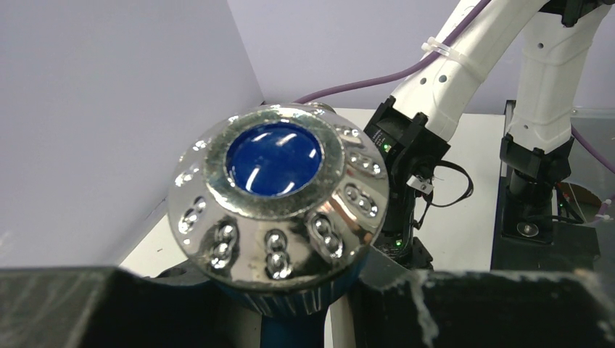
Looking at the point at <550, 293> and the point at <304, 156>, what sits nearer the lens is the point at <550, 293>.
The camera is separated from the point at <209, 35> by 86 centimeters.
By my estimate, the point at <515, 204> is 53 centimeters from the camera.
The point at <505, 46> lies at a distance from the point at <262, 86> of about 87 centimeters.
Comparing the point at <250, 85> and the point at <505, 46>, the more distant object is the point at <250, 85>.
The point at <515, 204> lies at a distance from the point at <209, 35> of about 83 centimeters.
The vector from the point at <550, 293> to the point at <304, 156> has a length of 5 centimeters.
